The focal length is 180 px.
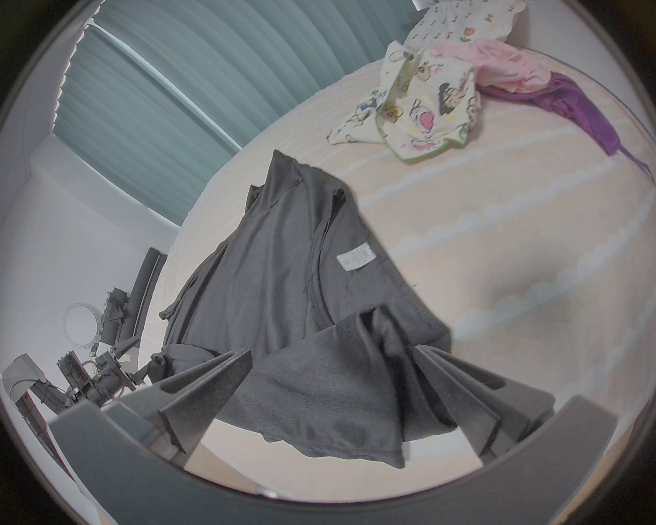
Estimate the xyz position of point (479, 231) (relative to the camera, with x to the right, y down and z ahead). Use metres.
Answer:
(0.127, -0.026, 0.119)

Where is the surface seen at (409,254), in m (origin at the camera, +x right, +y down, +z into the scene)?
(0.071, -0.007, 0.146)

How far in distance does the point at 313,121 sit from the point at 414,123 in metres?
0.423

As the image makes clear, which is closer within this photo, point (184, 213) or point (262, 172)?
point (262, 172)

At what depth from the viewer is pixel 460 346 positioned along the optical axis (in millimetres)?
96

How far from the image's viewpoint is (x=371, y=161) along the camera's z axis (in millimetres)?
226

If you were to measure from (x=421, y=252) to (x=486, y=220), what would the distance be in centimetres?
6.7

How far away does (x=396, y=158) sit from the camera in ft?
0.662

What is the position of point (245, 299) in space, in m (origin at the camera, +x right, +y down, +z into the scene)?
(-0.114, 0.051, 0.233)

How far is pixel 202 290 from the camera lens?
329mm

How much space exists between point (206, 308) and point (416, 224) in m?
0.360

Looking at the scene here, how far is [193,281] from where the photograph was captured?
385mm

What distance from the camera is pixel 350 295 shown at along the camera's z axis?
0.156 m

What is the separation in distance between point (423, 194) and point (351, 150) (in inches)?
6.63

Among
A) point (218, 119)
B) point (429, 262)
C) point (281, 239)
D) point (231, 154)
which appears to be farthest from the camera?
point (231, 154)

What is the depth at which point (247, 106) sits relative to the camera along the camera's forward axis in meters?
1.036

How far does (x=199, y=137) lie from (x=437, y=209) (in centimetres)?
193.4

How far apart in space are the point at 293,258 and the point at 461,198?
7.57 inches

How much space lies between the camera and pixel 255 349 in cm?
18.2

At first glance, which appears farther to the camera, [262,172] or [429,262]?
[262,172]

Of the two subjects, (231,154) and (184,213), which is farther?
(184,213)

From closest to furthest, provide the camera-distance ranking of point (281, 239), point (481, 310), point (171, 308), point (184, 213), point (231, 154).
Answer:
point (481, 310), point (281, 239), point (171, 308), point (231, 154), point (184, 213)

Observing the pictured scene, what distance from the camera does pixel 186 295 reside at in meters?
0.385
